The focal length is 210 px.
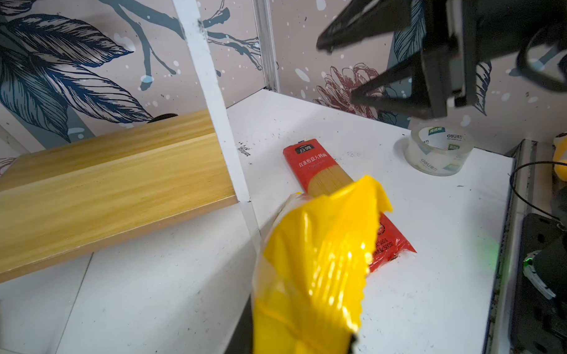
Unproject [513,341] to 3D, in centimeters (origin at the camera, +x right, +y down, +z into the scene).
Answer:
(24.4, 16.3, 22.6)

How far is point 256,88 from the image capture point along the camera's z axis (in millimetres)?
804

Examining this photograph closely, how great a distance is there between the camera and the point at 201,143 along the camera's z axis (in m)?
0.27

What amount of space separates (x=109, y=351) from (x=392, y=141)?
0.59 metres

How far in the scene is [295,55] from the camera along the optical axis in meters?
0.70

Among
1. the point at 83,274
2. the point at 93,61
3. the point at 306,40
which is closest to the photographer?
the point at 83,274

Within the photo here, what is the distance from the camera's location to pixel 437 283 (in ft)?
0.91

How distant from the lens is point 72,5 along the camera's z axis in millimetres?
405

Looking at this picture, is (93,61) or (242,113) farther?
(242,113)

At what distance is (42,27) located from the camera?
38.7 cm

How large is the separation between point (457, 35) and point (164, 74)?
64.3cm

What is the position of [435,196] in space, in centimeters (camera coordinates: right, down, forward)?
(26.7, 3.1, 37.0)

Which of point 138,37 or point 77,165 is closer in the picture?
point 77,165

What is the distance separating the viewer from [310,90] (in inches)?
28.98

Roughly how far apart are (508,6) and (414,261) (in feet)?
0.91

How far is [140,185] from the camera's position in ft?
0.73

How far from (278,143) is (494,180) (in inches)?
16.83
